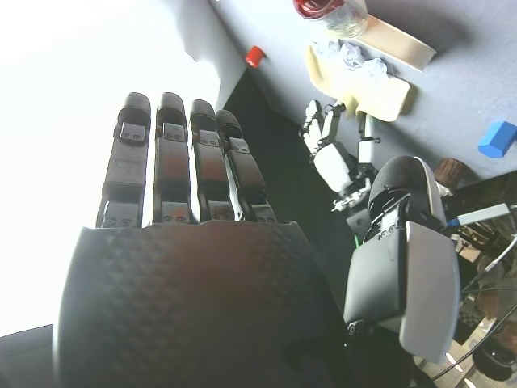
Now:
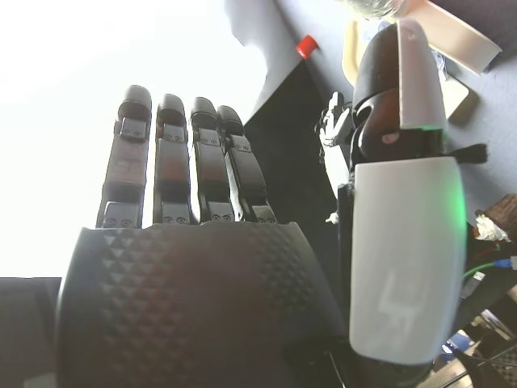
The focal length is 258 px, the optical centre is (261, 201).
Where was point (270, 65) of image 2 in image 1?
[222, 77]
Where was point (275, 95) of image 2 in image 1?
[228, 104]
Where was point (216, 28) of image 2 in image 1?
[169, 47]
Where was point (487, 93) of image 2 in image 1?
[421, 83]
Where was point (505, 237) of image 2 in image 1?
[448, 192]
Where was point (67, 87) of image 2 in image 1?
[20, 124]
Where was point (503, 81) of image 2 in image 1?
[433, 73]
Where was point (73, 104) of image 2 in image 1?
[29, 141]
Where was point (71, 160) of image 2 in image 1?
[33, 202]
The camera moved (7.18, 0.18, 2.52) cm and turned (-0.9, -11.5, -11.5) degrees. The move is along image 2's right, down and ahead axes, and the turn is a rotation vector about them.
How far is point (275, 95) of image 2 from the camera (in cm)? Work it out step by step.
In image 1: (228, 104)
Lens distortion: small
Without the rotation = (228, 104) rotated by (0.9, 11.5, 11.5) degrees = (300, 100)
Shift in x = 300 - 275 = 25 px
Pixels from centre = 300 - 261 = 39 px
Depth = (focal length · move right - pixels from centre · move ahead) / shift = (258 · 7.18 - 39 · 2.52) / 25 = (1852.44 - 98.28) / 25 = 1754.16 / 25 = 70.2 cm
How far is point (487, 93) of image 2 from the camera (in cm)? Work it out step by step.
In image 1: (421, 83)
Lens distortion: too large to triangulate
Depth by eye ≈ 26.9 cm
